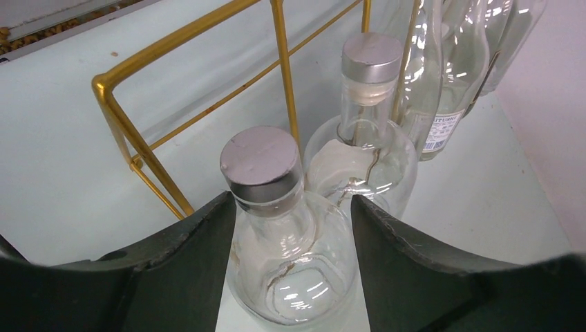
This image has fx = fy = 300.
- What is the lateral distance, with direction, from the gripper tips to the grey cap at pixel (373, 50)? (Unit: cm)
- 5 cm right
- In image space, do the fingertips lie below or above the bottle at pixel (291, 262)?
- above
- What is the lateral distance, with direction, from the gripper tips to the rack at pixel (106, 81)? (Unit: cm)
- 6 cm left
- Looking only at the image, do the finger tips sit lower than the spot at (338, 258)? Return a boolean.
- false
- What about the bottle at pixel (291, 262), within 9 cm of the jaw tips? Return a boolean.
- true
